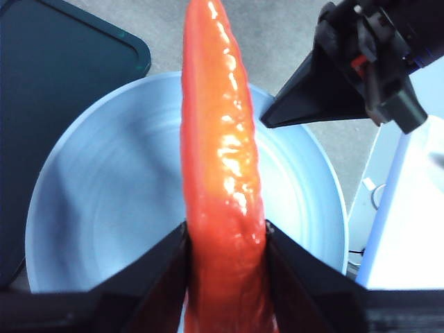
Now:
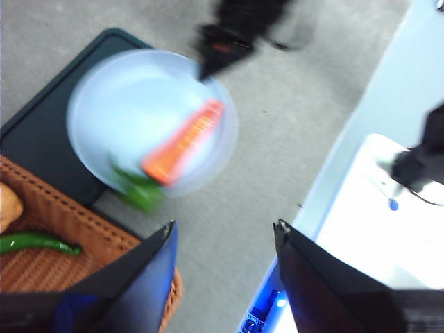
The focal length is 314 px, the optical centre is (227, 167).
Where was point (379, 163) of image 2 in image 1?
[437, 161]
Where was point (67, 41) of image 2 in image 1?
out of view
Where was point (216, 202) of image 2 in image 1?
hidden
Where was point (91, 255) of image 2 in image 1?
out of view
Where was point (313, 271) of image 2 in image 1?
on the gripper
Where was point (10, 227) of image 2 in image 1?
out of view
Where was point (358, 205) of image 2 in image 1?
[415, 228]
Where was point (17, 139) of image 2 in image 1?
out of view
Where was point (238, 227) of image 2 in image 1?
hidden
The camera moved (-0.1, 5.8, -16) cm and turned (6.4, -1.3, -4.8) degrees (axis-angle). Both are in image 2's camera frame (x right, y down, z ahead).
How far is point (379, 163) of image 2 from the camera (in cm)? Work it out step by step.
Match in image 1: (437, 161)
Lens distortion: small
Without the rotation = (437, 161) rotated by (-6.4, 1.3, 4.8) degrees = (447, 215)
Disparity in x = 447 - 379 = 68 px
Pixels from centre = 447 - 227 = 220 px
Depth = (focal length * move right - pixels from centre * move ahead) / disparity = (314 * (-0.1) - 220 * (-16)) / 68 = (-31.4 - (-3520)) / 68 = 3488.6 / 68 = 51.3 cm
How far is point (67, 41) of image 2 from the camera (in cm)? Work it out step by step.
Match in image 1: out of view, so can't triangulate
Estimated depth ~ 49.4 cm
